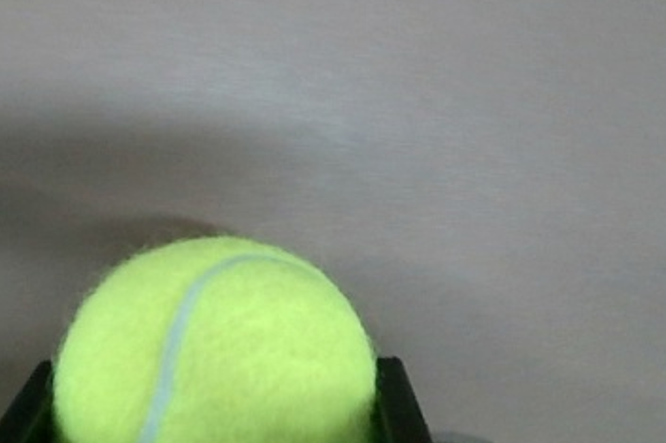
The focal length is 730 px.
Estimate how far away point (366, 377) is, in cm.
13.9
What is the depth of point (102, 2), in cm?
19.5
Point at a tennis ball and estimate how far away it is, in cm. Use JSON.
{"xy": [216, 368], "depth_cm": 12.6}
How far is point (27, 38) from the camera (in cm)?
19.3
